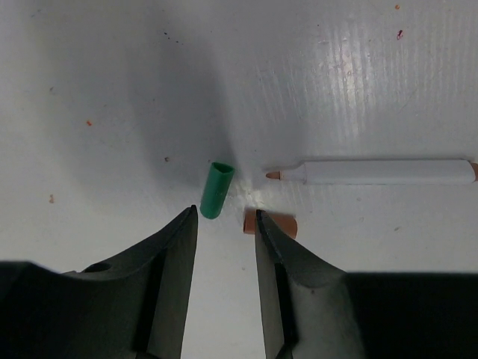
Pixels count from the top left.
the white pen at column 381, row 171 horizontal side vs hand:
Right.
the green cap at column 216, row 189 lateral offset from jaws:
Left 0.6 cm.
